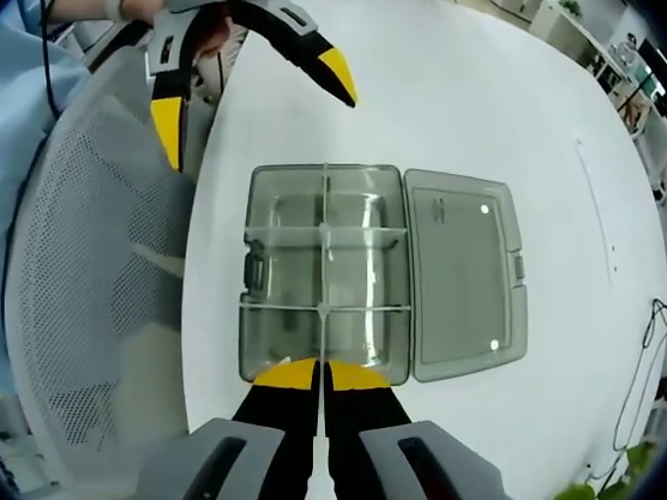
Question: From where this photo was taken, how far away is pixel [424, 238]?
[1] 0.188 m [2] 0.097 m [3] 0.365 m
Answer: 1

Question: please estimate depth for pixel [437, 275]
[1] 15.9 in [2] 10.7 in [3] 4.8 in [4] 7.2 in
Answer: 4

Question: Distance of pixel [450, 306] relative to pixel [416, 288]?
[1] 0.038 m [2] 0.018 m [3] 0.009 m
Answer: 1

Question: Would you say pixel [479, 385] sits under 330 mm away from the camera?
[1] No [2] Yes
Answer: 2

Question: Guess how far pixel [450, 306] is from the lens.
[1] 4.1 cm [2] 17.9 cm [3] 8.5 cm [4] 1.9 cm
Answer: 2

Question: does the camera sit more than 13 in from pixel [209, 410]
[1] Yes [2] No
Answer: 2

